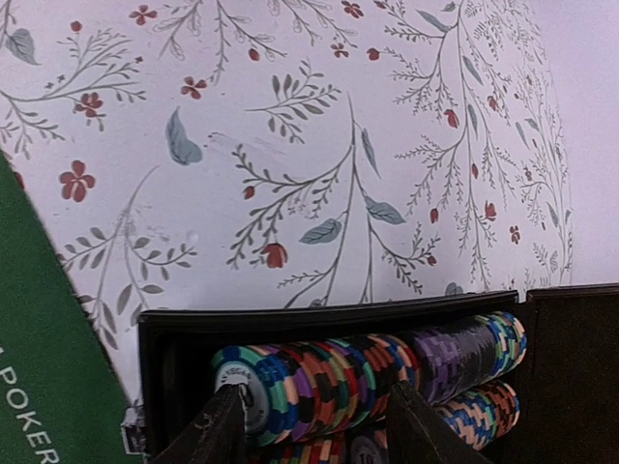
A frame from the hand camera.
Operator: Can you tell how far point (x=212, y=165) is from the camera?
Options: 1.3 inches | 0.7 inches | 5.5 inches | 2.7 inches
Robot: 5.5 inches
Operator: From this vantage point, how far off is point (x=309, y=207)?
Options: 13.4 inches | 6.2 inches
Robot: 6.2 inches
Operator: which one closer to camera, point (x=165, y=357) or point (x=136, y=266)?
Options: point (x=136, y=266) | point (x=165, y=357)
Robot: point (x=165, y=357)
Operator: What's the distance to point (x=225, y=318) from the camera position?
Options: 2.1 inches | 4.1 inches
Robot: 4.1 inches
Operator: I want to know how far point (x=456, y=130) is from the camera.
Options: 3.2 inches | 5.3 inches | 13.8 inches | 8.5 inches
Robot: 8.5 inches
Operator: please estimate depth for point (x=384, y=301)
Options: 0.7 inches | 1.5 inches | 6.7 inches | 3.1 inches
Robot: 6.7 inches
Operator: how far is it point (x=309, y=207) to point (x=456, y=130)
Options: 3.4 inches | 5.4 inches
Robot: 5.4 inches
